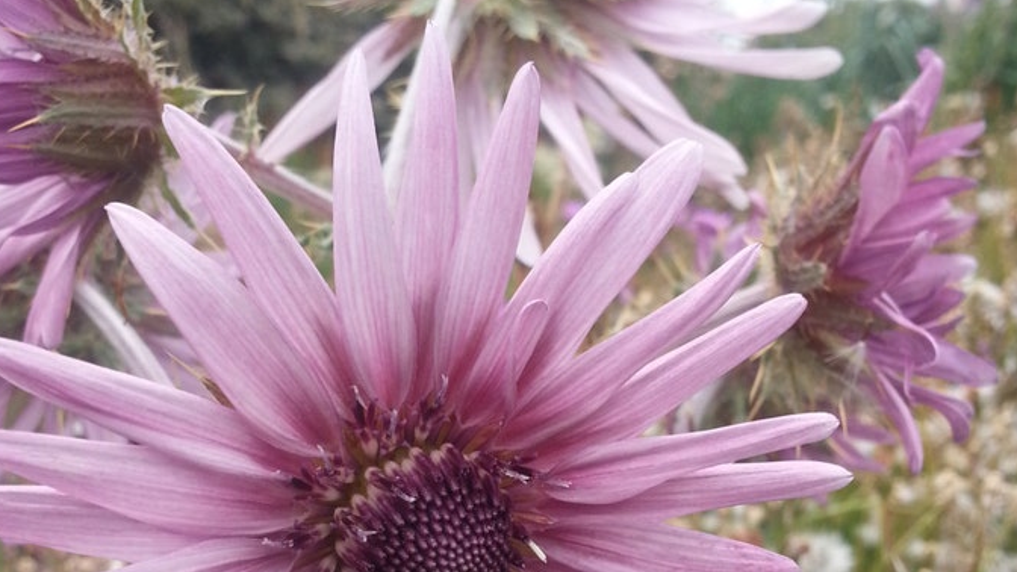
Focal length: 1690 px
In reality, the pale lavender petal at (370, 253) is 0.005 m wide.
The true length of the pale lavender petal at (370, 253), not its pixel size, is 0.026 m.
